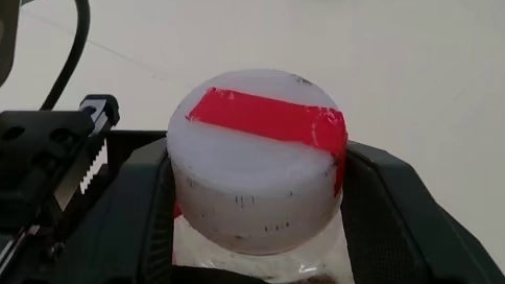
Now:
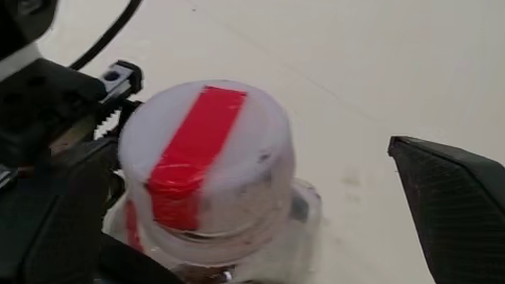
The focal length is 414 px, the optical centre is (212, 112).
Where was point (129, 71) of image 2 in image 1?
moved
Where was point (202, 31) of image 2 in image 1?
[163, 92]
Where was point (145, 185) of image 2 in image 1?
moved
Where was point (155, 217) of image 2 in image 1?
moved
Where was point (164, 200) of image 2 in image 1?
moved
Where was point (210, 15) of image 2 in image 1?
[167, 75]
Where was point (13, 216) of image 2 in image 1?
on the gripper
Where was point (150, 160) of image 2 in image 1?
moved
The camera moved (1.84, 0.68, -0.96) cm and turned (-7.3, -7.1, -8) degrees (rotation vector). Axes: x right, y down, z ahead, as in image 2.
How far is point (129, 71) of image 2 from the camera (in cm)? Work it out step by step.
In image 1: it moved, so can't triangulate
Depth ≈ 16.5 cm
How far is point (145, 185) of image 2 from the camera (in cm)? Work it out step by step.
In image 1: it moved, so can't triangulate
Depth ≈ 9.1 cm
